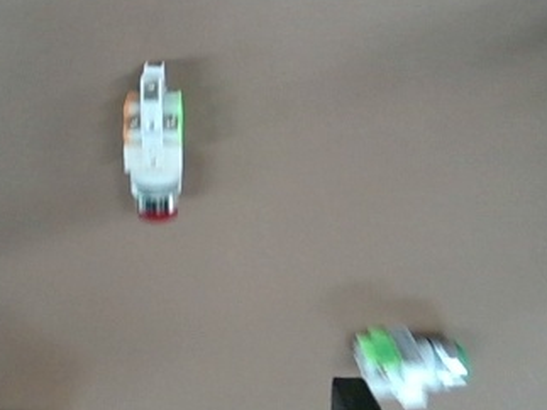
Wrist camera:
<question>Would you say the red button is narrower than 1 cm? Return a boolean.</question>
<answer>false</answer>
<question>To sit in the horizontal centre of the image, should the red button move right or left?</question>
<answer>right</answer>
